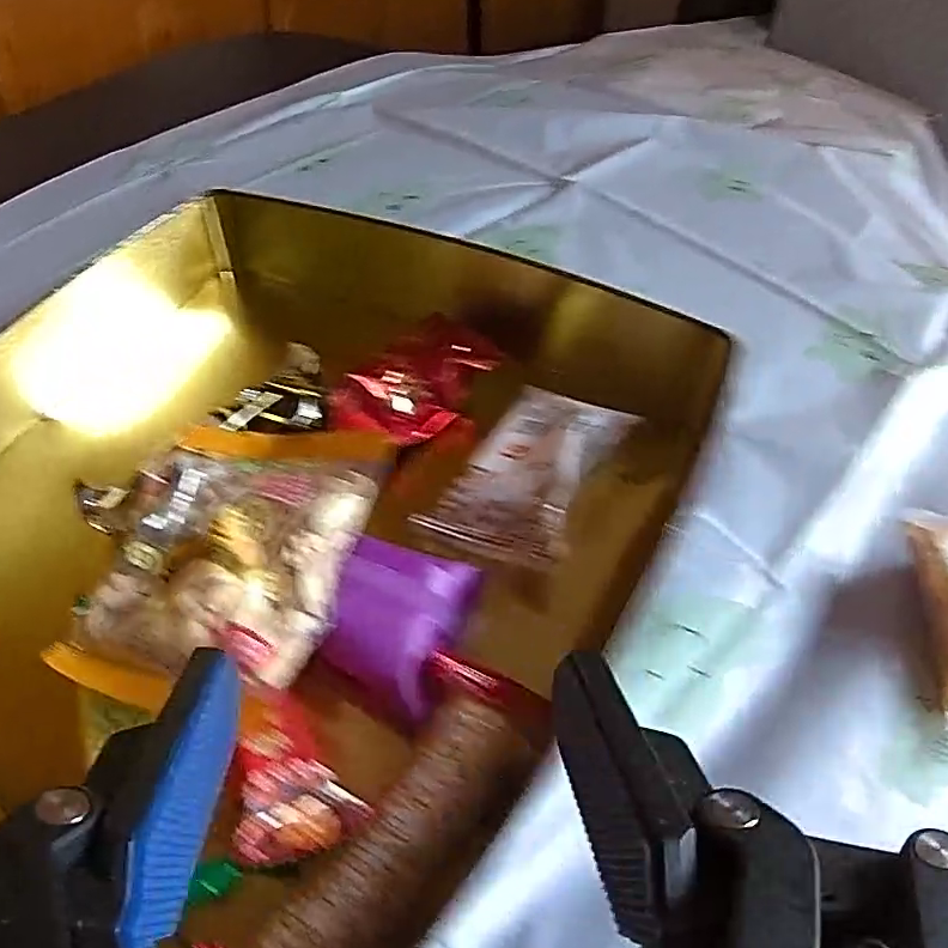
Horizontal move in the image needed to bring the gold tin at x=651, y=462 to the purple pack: left.
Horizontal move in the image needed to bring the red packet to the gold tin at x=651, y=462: right.
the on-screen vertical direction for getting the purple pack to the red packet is up
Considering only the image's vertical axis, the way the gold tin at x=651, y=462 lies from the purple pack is up.
